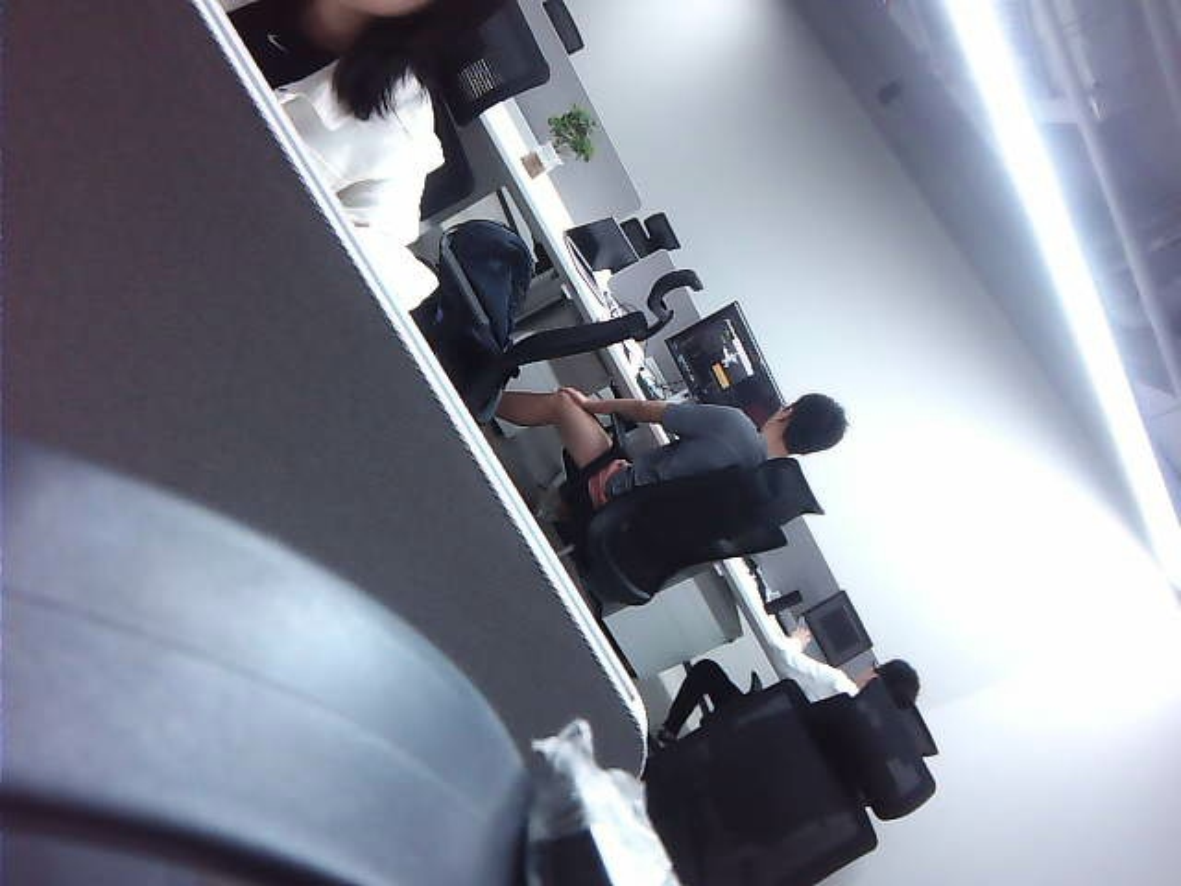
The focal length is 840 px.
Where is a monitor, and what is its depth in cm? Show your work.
Location: (715, 351)
Opposite edges: (690, 392), (762, 356)
Size in pixels = sqrt((762 - 690)**2 + (392 - 356)**2) = 80 px
Actual size ~ 34.0 cm
Depth = focal length * actual size / size in pixels = 840 * 34.0 / 80 = 357.0 cm
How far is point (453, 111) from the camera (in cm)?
111.9
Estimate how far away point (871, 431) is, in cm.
435.3
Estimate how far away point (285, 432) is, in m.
0.31
